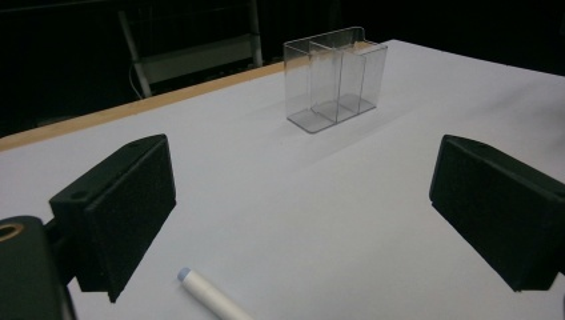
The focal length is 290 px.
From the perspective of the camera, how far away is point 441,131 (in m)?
0.367

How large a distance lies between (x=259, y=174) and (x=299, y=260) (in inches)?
4.63

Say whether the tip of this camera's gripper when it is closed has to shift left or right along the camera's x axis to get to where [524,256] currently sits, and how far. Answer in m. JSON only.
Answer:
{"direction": "right", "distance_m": 0.052}

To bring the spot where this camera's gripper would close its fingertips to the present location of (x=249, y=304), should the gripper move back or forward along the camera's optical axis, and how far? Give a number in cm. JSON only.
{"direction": "forward", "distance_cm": 9.5}

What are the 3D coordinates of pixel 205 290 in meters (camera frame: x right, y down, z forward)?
(-0.054, 0.091, 0.201)

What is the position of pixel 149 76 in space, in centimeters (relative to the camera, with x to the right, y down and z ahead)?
(-79.3, -49.9, 172.0)

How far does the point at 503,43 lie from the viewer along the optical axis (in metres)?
0.863

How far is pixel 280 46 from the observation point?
8.826 ft

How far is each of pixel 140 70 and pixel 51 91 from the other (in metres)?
0.634

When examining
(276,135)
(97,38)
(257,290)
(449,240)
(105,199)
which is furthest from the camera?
(97,38)

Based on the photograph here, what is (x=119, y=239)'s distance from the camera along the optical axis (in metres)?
0.067

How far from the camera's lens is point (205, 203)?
0.940ft

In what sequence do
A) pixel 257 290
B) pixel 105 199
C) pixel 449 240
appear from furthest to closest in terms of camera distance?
pixel 449 240 → pixel 257 290 → pixel 105 199

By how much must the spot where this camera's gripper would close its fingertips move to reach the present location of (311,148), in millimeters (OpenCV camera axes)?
(30, -9, 245)

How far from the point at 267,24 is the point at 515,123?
8.074ft

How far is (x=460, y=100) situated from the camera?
17.05 inches

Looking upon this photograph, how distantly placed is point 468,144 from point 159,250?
0.240m

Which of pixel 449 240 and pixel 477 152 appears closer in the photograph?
pixel 477 152

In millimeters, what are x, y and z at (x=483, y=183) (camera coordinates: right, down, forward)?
(54, 6, 77)

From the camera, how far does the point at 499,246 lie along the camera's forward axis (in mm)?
74

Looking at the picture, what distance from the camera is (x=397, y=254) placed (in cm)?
22.8

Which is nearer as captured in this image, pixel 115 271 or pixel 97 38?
pixel 115 271

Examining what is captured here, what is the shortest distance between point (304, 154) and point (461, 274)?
19.3cm

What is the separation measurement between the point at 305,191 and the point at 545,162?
260mm

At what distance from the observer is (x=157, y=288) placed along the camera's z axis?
216 mm

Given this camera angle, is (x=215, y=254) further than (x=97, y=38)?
No

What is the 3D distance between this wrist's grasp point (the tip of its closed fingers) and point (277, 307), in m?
0.141
